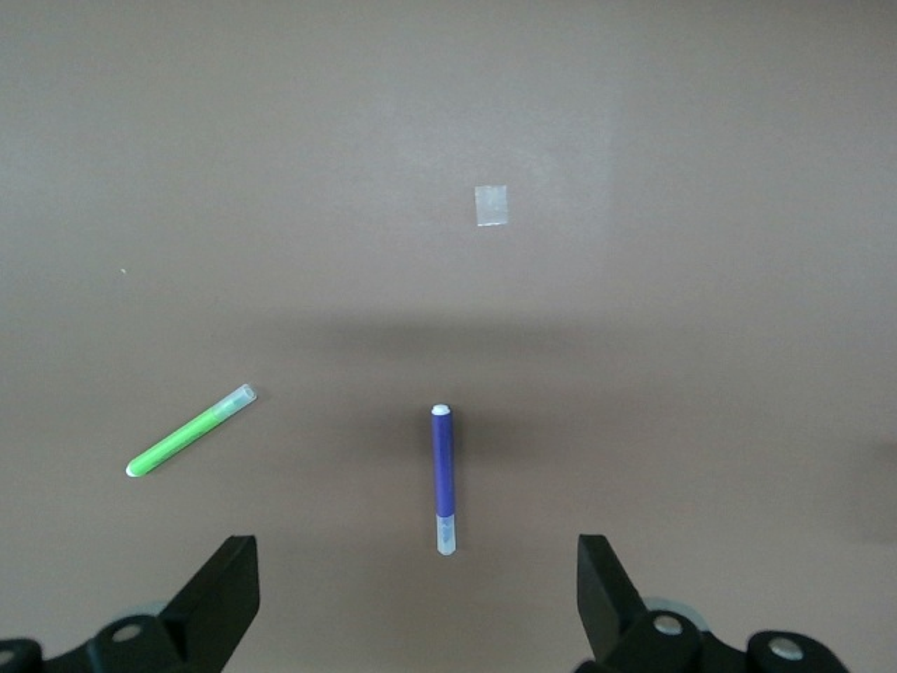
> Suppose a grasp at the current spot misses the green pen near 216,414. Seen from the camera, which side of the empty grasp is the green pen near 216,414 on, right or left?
left
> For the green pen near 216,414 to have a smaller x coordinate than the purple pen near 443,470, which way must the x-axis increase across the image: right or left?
right
